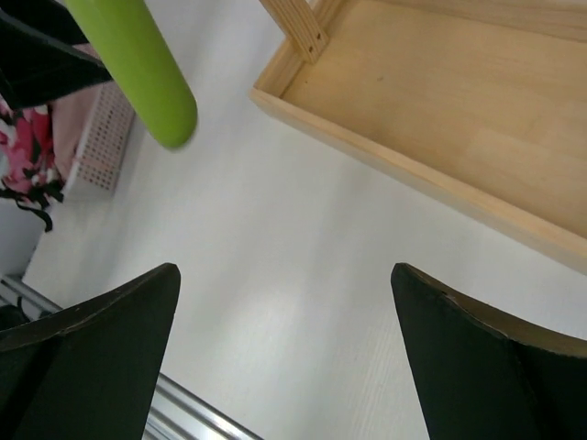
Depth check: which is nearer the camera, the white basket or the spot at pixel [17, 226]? The white basket
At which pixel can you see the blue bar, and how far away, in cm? Not found
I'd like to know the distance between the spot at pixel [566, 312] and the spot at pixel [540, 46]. 29.0 cm
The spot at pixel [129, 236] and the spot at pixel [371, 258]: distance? 43.9 cm
